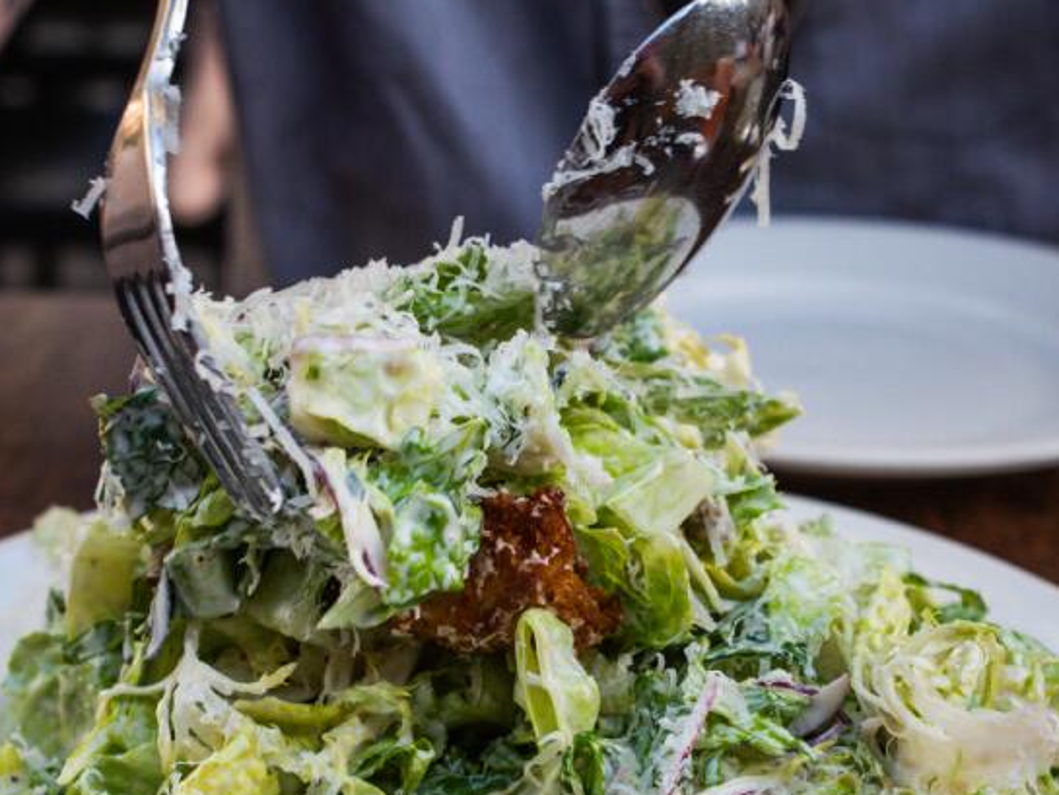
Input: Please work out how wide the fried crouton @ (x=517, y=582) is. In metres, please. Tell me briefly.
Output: The fried crouton @ (x=517, y=582): about 0.037m.
